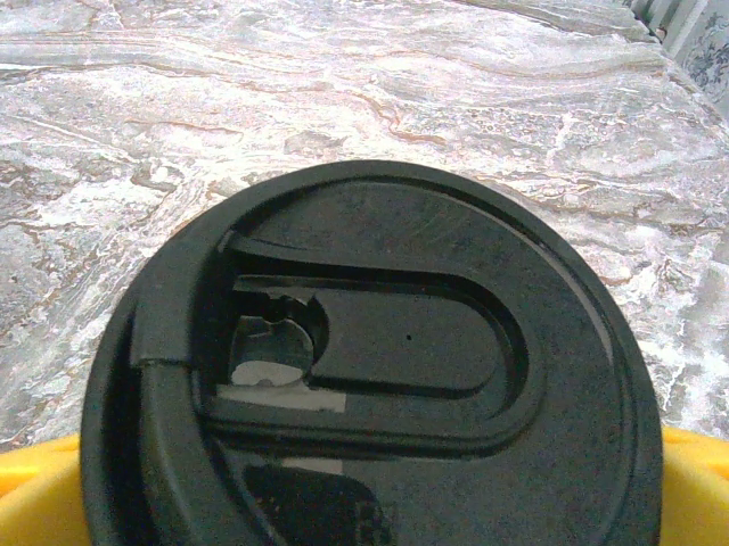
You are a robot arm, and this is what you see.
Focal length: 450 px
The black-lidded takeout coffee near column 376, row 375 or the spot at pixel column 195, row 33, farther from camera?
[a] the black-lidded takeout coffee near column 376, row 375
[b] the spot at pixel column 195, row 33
b
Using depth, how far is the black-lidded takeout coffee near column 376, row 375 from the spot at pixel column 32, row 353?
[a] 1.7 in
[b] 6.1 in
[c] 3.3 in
b
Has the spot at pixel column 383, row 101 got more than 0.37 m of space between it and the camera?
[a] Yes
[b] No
b
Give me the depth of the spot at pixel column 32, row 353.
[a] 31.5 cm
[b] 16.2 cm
b
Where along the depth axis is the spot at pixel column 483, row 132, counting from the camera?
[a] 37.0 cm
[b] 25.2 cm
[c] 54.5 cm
b
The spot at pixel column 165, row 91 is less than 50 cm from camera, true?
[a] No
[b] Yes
b
